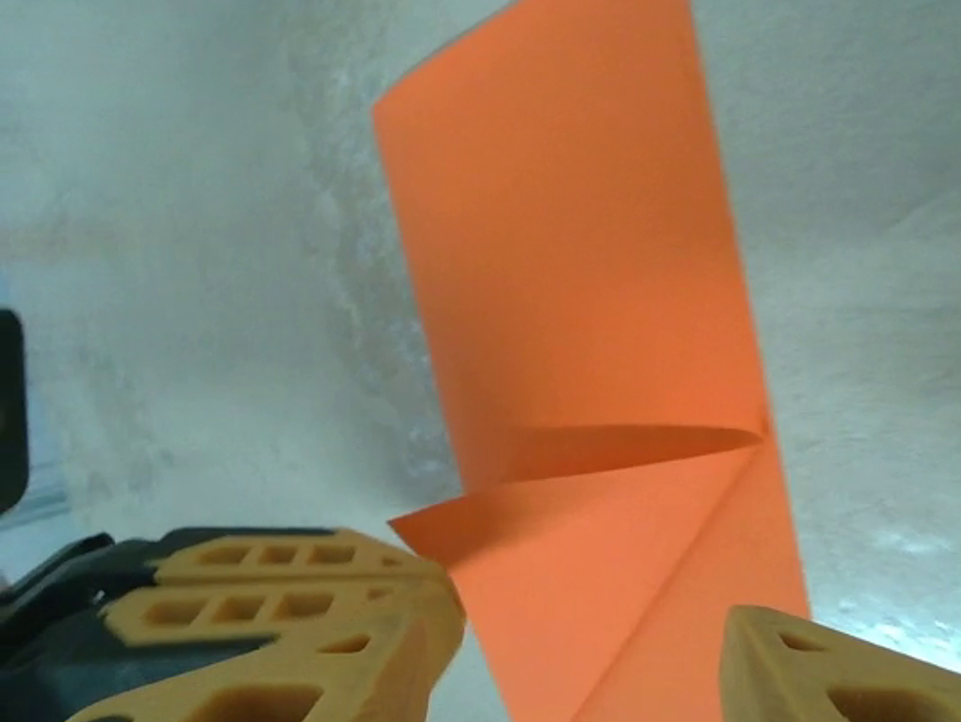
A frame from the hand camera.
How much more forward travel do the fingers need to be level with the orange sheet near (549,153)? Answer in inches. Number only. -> 4
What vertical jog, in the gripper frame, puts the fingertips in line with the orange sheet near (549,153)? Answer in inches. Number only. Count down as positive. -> -2
